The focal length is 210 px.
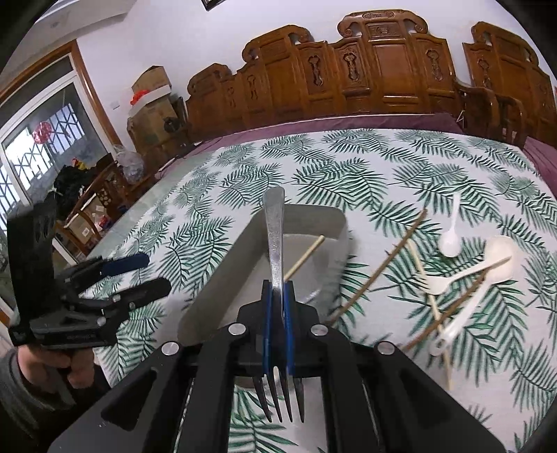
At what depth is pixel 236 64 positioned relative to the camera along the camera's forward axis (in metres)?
1.214

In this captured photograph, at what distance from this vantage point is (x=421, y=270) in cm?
19.6

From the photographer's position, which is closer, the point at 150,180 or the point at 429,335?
the point at 429,335

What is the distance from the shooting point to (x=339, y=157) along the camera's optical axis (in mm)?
445

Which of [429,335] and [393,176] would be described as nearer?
[429,335]

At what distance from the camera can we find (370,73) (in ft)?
2.754

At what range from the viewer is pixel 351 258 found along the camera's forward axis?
0.819 feet

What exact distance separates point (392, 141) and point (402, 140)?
0.027 metres

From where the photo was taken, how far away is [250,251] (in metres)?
0.280

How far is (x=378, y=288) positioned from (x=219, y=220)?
31.5 cm

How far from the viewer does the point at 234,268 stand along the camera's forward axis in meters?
0.257

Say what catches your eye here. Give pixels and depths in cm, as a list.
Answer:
- counter (383, 167): 36.5 cm
- fork (275, 237): 13.9 cm

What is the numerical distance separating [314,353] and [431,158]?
455mm

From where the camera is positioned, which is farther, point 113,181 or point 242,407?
point 113,181

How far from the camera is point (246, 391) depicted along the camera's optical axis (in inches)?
6.68

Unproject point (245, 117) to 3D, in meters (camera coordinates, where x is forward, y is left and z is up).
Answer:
(1.431, 0.238, 0.888)

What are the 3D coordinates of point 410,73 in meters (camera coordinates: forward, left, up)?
(0.715, -0.701, 0.851)

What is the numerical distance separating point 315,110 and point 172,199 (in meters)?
1.006
